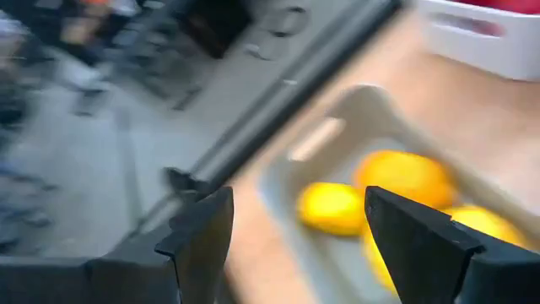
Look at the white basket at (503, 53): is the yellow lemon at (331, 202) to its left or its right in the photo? Left
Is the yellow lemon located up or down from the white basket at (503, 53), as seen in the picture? Down
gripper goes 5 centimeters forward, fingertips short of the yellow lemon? Yes
